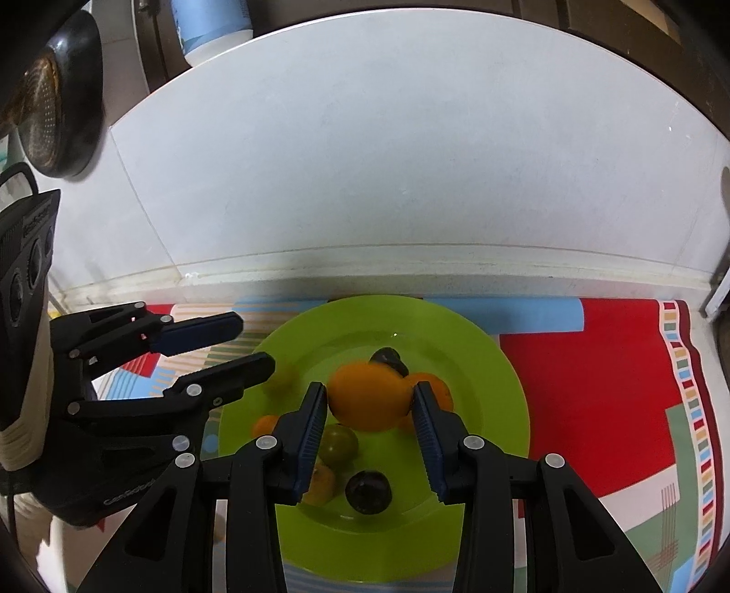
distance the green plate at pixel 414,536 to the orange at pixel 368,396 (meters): 0.10
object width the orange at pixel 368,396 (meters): 0.03
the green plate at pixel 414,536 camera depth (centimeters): 12
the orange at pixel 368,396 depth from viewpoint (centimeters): 10
